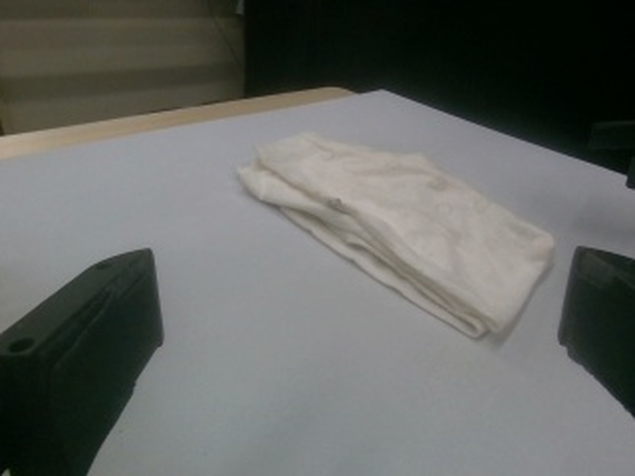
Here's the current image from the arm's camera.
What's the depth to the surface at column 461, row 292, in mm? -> 286
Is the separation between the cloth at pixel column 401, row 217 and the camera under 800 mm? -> yes
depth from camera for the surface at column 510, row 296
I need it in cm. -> 28.8
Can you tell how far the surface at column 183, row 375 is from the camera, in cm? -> 21.6
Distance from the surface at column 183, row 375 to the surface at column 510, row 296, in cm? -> 21.2
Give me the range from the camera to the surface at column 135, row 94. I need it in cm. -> 157.4
